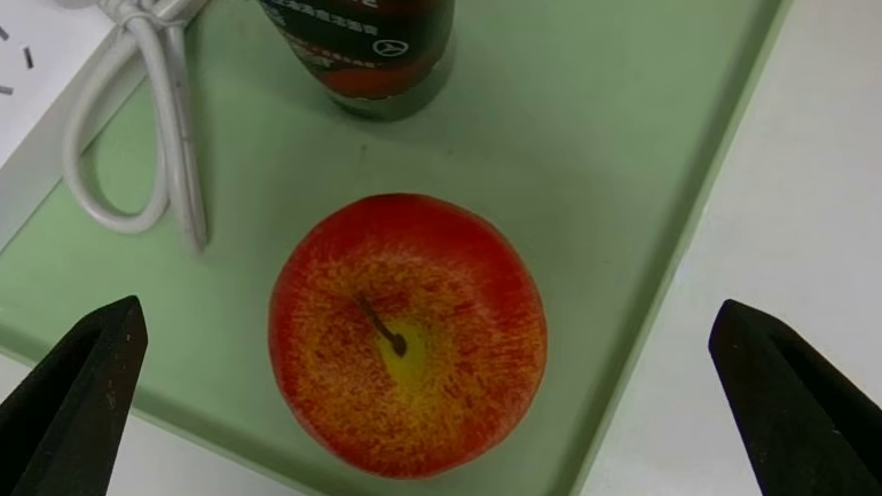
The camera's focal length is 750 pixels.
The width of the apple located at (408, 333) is 7 cm.
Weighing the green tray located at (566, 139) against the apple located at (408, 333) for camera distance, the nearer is the apple.
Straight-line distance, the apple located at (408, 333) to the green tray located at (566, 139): 10 cm.
